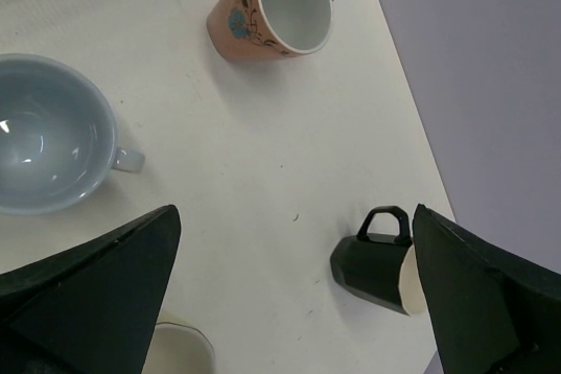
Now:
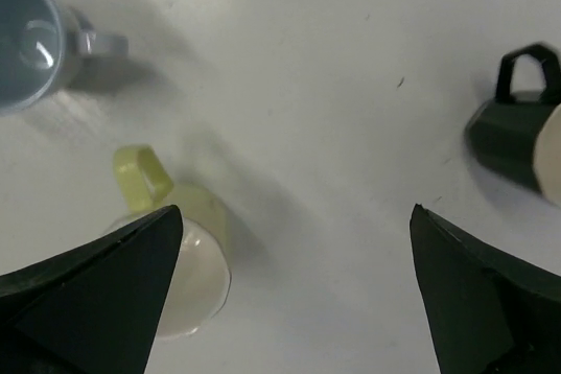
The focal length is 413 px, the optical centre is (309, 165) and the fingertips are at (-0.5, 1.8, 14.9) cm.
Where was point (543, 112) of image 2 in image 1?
[402, 249]
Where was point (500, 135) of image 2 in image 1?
[373, 261]
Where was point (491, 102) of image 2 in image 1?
[354, 240]
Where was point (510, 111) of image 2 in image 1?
[375, 247]
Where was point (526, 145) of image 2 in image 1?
[394, 269]
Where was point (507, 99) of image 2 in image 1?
[367, 240]
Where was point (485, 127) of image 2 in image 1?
[357, 255]
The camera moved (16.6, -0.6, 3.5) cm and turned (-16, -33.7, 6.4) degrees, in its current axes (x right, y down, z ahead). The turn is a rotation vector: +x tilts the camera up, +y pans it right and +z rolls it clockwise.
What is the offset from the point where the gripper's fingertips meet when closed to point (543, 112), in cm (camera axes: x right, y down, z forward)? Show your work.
In image 1: (402, 249)
Lens distortion: small
Corrected for the turn = (402, 249) rotated by (16, 33.7, -6.4) degrees = (745, 106)
Shift in x = 745 - 543 = 202 px
Pixels from centre = 745 - 309 = 436 px
Depth = (focal length * move right - pixels from centre * move ahead) / shift = (413 * 16.6 - 436 * 3.5) / 202 = (6855.8 - 1526) / 202 = 5329.8 / 202 = 26.4 cm
Right of the camera ~ 15.2 cm
Down from the camera ~ -3.4 cm
Offset = (right, down, depth) - fingertips = (15.2, -3.4, 26.4) - (-0.5, 1.8, 14.9) = (15.7, -5.2, 11.5) cm
Between the fingers? no
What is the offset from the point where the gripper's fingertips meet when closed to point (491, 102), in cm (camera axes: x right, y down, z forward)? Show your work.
In image 1: (354, 240)
Lens distortion: small
Corrected for the turn = (354, 240) rotated by (16, 33.7, -6.4) degrees = (657, 101)
Shift in x = 657 - 491 = 166 px
Pixels from centre = 657 - 309 = 348 px
Depth = (focal length * move right - pixels from centre * move ahead) / shift = (413 * 16.6 - 348 * 3.5) / 166 = (6855.8 - 1218) / 166 = 5637.8 / 166 = 34.0 cm
Right of the camera = (x - centre x) * depth / focal length = (491 - 309) * 34.0 / 413 = 15.0 cm
Down from the camera = (y - centre y) * depth / focal length = (102 - 165) * 34.0 / 413 = -5.2 cm
Offset = (right, down, depth) - fingertips = (15.0, -5.2, 34.0) - (-0.5, 1.8, 14.9) = (15.5, -7.0, 19.1) cm
Between the fingers? no
